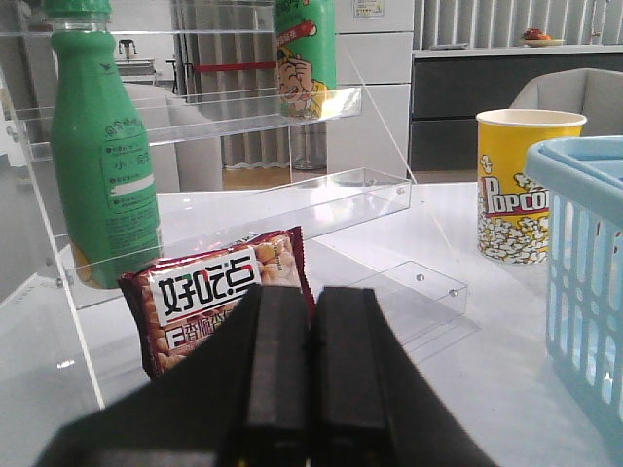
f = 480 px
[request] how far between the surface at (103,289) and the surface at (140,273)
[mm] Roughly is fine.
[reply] 46 millimetres.
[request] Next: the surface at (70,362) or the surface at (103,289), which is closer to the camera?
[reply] The surface at (103,289).
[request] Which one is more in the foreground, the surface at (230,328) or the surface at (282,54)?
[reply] The surface at (230,328).
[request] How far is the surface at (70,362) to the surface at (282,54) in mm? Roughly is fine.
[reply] 361 millimetres.
